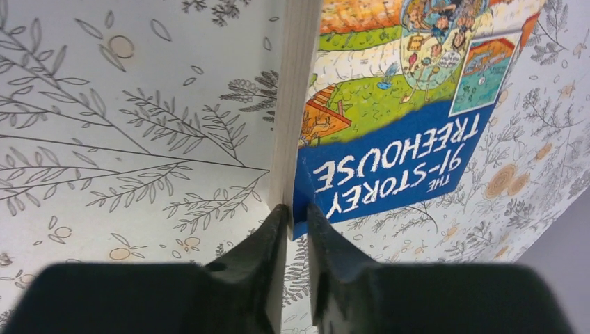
How far would I have to move to get from the Treehouse book seen at (389, 160) to the surface at (91, 206) in a straight line? (Unit: cm) Tell me briefly.
Answer: About 14.5 cm, straight-line.
Tell me how far it is between the surface at (67, 140) and the surface at (163, 15). (Unit: cm) Tell me briefly.
Answer: That's roughly 5.8 cm.
Of the Treehouse book seen at (389, 160) and the surface at (565, 33), which sits deeper in the scene? Tell me briefly.
Answer: I'd go with the surface at (565, 33).
Find the real distance, not the image one, between the surface at (367, 195) and the surface at (565, 33). (Unit: cm) Tell me briefly.
Answer: 18.6 cm
Which is the closer of the two, the surface at (374, 109) or the surface at (163, 15)? Tell me briefly.
Answer: The surface at (163, 15) is in front.
Find the distance between the surface at (67, 140) and the camera. (Unit: cm) Tell me briefly.
Answer: 10.9 cm, roughly.
